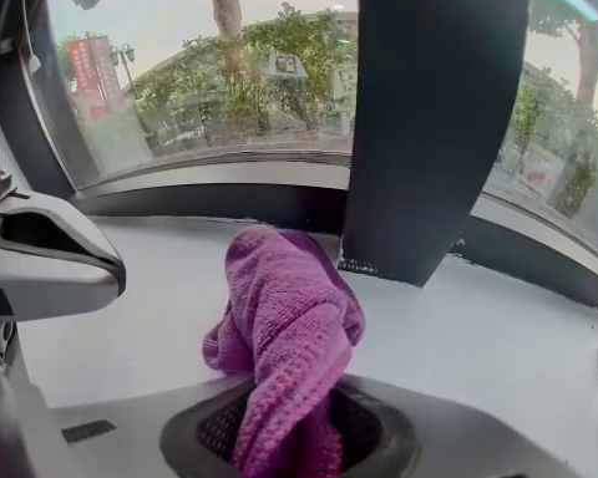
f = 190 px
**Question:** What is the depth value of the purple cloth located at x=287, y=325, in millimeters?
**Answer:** It's roughly 77 mm from the lens.

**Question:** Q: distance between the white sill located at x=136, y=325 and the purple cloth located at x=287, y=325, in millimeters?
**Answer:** They're about 152 mm apart.

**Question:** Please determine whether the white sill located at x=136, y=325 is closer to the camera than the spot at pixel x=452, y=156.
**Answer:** no

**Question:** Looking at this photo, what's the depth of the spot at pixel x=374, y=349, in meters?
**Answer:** 0.104 m from the camera.

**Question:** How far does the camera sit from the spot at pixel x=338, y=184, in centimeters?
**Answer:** 16.3 cm.

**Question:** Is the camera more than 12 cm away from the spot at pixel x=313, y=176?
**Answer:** yes

